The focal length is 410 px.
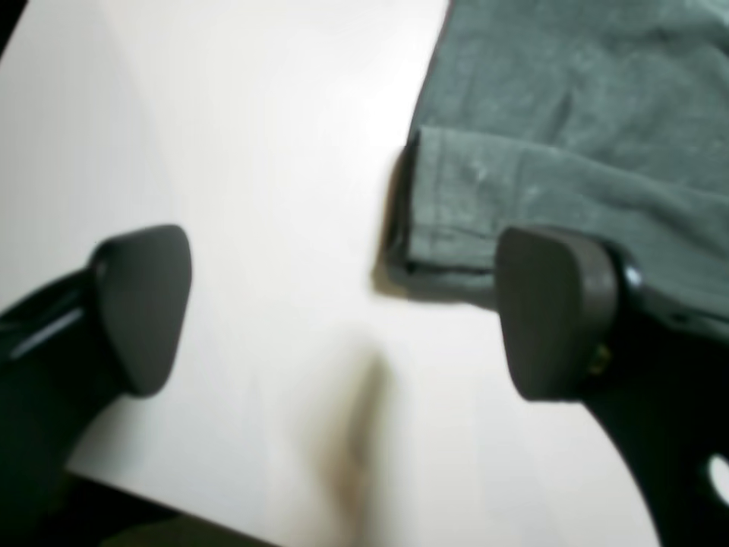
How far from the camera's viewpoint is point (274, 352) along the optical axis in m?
0.170

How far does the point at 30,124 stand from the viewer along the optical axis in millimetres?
175

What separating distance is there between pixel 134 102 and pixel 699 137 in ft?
0.808

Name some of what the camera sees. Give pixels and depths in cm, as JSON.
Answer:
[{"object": "t-shirt", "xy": [453, 220], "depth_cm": 15.8}]

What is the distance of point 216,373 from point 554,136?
0.172m

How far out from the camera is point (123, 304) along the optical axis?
70 mm

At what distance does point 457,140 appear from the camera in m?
0.162

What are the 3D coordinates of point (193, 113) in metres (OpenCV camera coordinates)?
(-0.075, -0.070, 0.179)

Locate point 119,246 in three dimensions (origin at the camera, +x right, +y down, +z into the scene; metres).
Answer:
(-0.042, -0.005, 0.069)

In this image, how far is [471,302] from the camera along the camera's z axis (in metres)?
0.176

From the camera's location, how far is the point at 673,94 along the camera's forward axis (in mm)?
182

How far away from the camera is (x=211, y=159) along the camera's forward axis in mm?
177

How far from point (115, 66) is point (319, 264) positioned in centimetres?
12.8

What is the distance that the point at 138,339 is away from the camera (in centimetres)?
7.5
